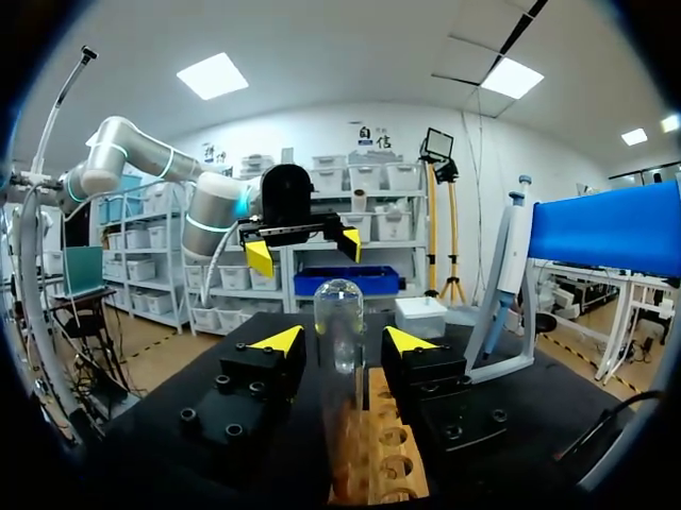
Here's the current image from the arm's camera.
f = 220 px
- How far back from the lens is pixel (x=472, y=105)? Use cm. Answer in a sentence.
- From the viewpoint of this photo, pixel (x=472, y=105) is 202.7 cm away.
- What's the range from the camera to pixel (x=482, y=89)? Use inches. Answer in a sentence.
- The distance between the lens and pixel (x=482, y=89) is 65.9 in.
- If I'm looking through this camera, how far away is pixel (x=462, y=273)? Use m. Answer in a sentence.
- From the viewpoint of this photo, pixel (x=462, y=273) is 2.249 m away.
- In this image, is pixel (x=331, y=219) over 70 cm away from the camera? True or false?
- false
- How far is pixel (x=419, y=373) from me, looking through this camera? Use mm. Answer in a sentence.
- From the viewpoint of this photo, pixel (x=419, y=373) is 73 mm away.
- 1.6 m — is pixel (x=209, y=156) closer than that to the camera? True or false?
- false
